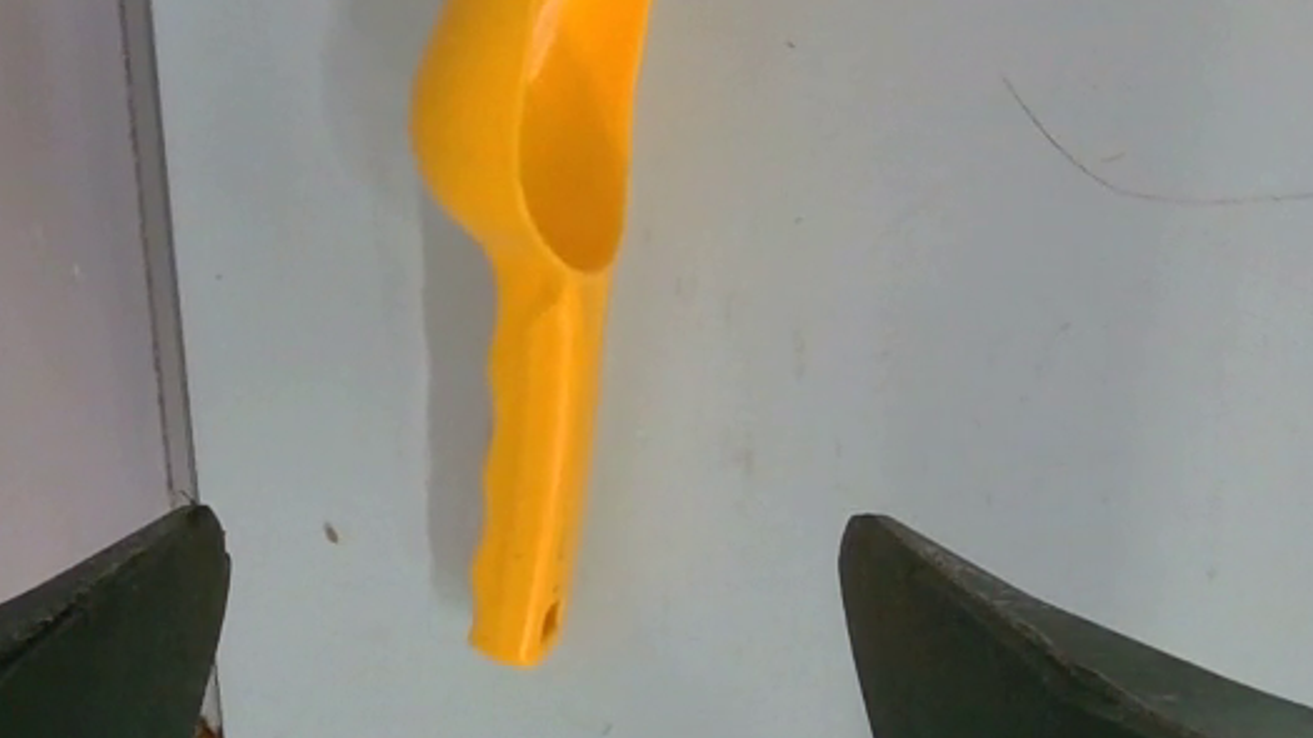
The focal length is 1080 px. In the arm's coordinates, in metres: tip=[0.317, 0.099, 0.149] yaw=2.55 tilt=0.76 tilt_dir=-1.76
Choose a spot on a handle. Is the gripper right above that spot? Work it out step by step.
Handle: at (551, 298)
Going straight down, the gripper lands at: (715, 376)
Gap right in the picture ≈ -0.031 m
Gap up in the picture ≈ 0.023 m
Picture right, in the arm's axes = (cos(yaw), sin(yaw)) = (cos(2.55), sin(2.55)) = (-0.830, 0.558)
Picture up, in the arm's axes = (-sin(yaw), cos(yaw)) = (-0.558, -0.830)
Move = gap right × picture right + gap up × picture up = -0.031 × (-0.830, 0.558) + 0.023 × (-0.558, -0.830) = (0.013, -0.036) m
Target = tip + move = (0.317, 0.099) + (0.013, -0.036) = (0.330, 0.063) m
Distance to move = √(0.013² + (-0.036)²) = 0.038 m
Lined up (within 0.02 m)? 0.038 ≥ 0.02, so no
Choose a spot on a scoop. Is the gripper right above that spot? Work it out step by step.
Scoop: at (536, 41)
Going straight down, the gripper lands at: (715, 376)
Gap right in the picture ≈ -0.027 m
Gap up in the picture ≈ 0.076 m
Picture right, in the arm's axes = (cos(yaw), sin(yaw)) = (cos(2.55), sin(2.55)) = (-0.830, 0.558)
Picture up, in the arm's axes = (-sin(yaw), cos(yaw)) = (-0.558, -0.830)
Move = gap right × picture right + gap up × picture up = -0.027 × (-0.830, 0.558) + 0.076 × (-0.558, -0.830) = (-0.020, -0.078) m
Target = tip + move = (0.317, 0.099) + (-0.020, -0.078) = (0.297, 0.021) m
Distance to move = √((-0.020)² + (-0.078)²) = 0.081 m
Lined up (within 0.02 m)? 0.081 ≥ 0.02, so no
